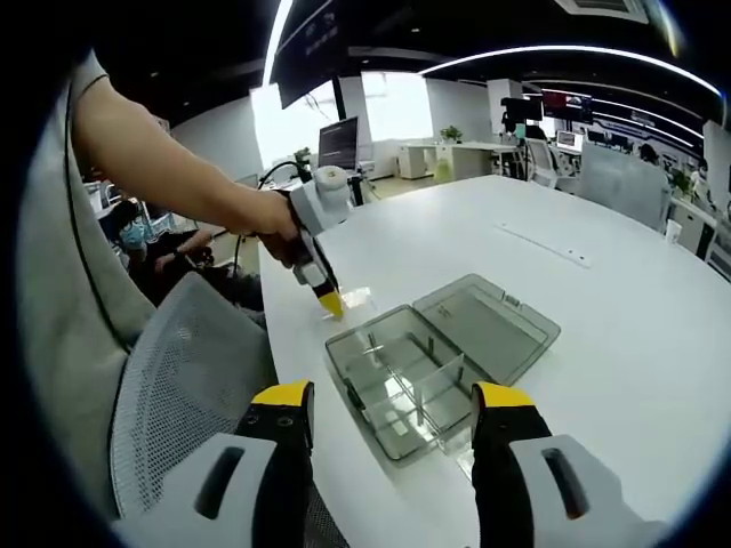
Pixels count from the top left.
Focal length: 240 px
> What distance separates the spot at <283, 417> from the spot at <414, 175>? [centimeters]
The distance is about 490.5 centimeters.
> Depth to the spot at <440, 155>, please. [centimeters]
376.5 centimeters, roughly.
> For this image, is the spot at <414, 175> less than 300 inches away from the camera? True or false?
True
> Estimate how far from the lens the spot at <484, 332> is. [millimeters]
That's 270 millimeters.
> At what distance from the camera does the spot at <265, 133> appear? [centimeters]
That's 324.7 centimeters.
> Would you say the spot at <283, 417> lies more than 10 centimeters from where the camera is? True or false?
False
